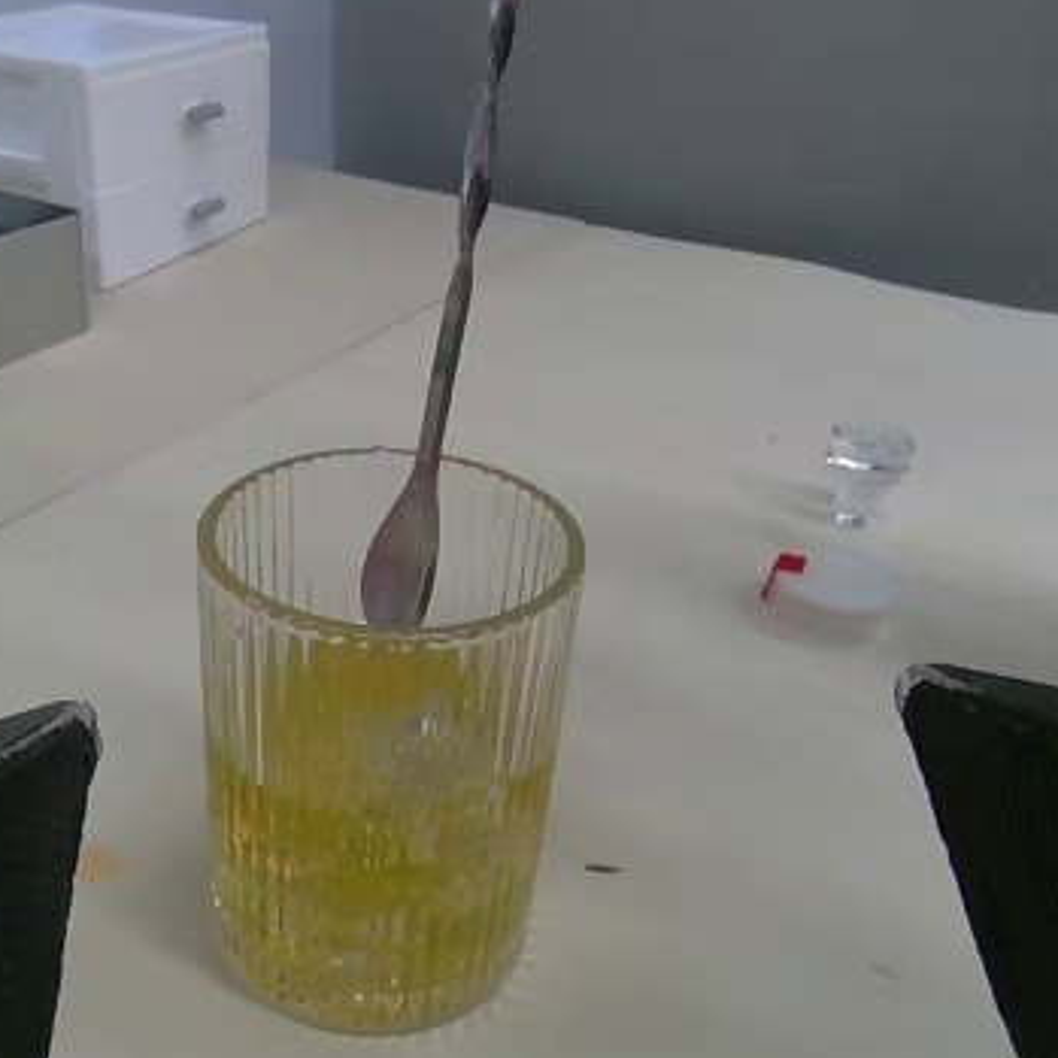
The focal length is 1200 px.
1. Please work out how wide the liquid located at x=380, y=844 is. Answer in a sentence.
A grasp on the liquid located at x=380, y=844 requires a jaw opening of about 6.3 centimetres.
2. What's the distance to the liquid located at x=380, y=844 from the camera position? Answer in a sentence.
The liquid located at x=380, y=844 lies at roughly 21.4 centimetres from the camera.
